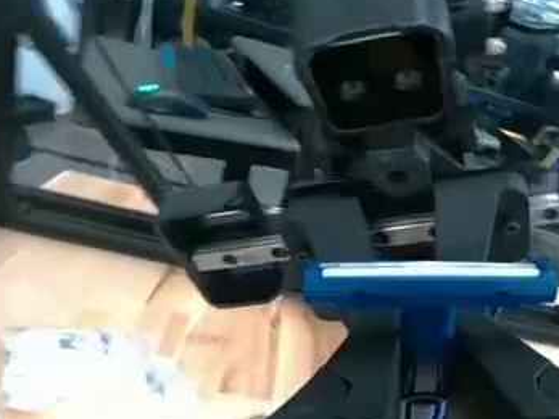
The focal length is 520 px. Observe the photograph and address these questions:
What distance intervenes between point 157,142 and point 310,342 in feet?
1.612

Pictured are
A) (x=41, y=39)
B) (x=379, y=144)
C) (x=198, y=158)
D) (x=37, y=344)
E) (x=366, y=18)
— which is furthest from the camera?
(x=198, y=158)

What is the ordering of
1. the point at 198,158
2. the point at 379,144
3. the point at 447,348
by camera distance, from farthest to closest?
the point at 198,158 > the point at 379,144 > the point at 447,348

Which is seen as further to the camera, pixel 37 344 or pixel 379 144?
pixel 37 344

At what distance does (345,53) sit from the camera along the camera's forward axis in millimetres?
159

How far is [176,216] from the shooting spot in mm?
199

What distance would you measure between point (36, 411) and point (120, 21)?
3.193m

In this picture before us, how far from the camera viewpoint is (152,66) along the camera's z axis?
1.089 meters

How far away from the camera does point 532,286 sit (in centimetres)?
7.6

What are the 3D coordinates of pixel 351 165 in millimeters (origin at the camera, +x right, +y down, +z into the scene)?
(27, -16, 190)

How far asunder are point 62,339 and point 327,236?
317 mm

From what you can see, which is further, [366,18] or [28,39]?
[28,39]

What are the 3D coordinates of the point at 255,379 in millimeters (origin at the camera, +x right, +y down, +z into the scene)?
(-19, 147, 455)

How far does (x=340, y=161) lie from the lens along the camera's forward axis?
19.1 centimetres

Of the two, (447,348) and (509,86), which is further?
(509,86)

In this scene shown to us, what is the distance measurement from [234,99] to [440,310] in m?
0.975

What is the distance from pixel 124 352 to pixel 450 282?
404mm

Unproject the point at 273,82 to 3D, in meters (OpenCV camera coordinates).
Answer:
(-0.007, -0.254, 1.077)

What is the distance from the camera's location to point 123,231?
62.7 cm

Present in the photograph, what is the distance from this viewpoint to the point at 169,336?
0.490 meters

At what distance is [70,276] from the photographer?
0.549 metres

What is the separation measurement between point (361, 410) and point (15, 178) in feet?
2.042

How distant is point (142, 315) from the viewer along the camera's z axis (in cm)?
51.1
